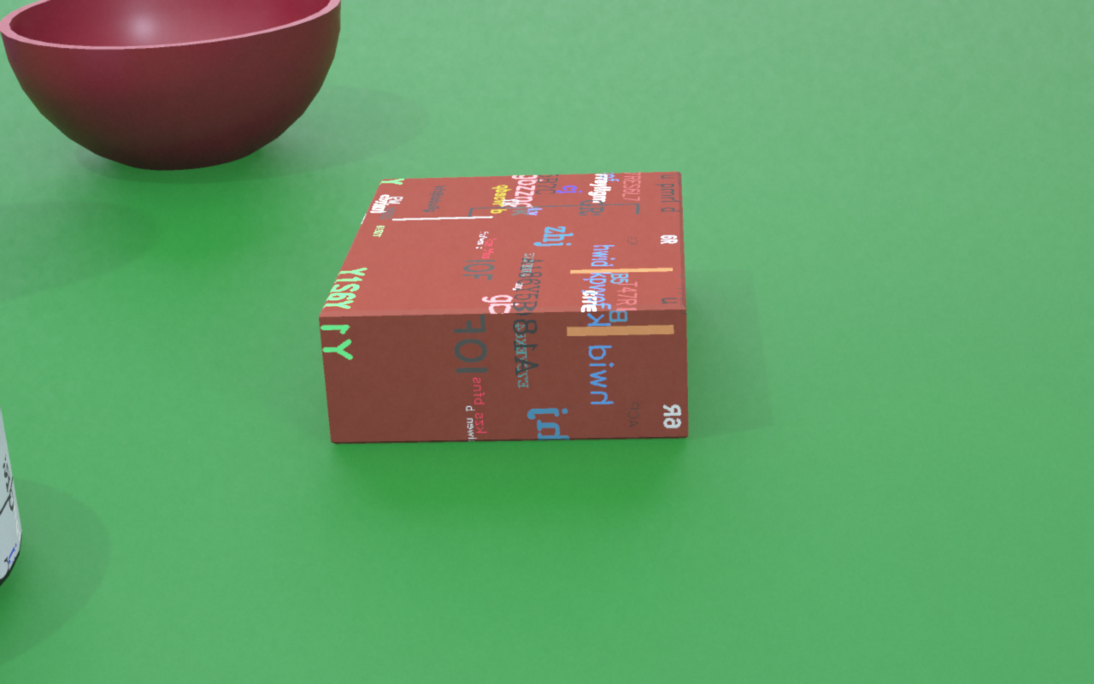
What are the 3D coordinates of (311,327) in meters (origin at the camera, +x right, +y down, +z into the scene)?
(-0.054, -0.003, 0.429)

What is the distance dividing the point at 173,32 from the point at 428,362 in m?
0.280

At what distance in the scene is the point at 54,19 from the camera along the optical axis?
578mm

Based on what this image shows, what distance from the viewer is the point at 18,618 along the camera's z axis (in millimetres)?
312

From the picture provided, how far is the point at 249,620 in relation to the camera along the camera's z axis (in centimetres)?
30.8

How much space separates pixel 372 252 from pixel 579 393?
59 millimetres

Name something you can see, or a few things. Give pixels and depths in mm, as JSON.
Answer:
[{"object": "box", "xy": [511, 312], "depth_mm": 357}]

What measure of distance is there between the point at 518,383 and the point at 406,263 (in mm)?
39

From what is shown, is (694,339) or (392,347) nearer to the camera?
(392,347)

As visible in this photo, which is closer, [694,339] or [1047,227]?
[694,339]

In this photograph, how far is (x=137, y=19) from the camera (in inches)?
23.55

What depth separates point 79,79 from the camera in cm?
51.7

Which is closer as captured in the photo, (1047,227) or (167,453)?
(167,453)

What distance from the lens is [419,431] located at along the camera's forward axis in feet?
1.206

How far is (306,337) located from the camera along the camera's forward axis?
1.392ft

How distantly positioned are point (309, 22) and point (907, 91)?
0.196m

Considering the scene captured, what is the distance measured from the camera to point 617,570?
318mm

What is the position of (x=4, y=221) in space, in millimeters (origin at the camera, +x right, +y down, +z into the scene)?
(-150, -33, 514)
